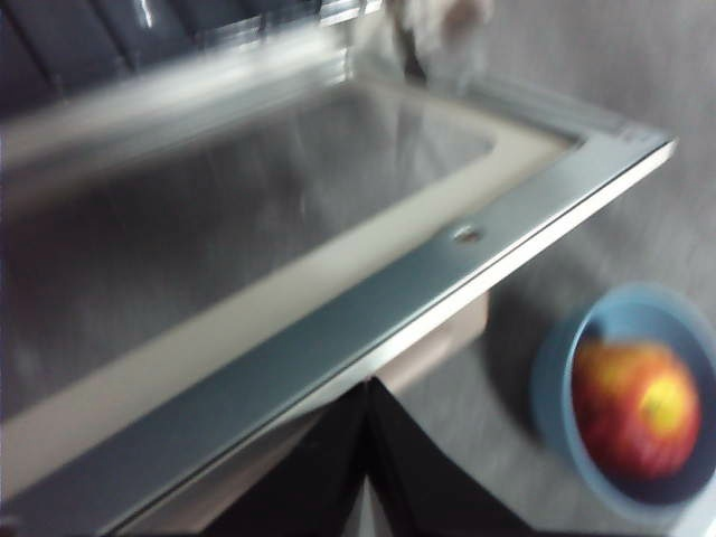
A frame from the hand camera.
The lateral and vertical move bringing the gripper in line with the apple is 14.0 centimeters to the right and 8.5 centimeters down.
Compared with the fingertips, the bowl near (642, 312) sits off to the side by 16.8 centimeters to the right.
In the pointing direction, the distance still to close between the jaws and the apple is 12.4 centimeters.
The forward distance from the fingertips along the approach axis to the bowl is 17.9 centimeters.
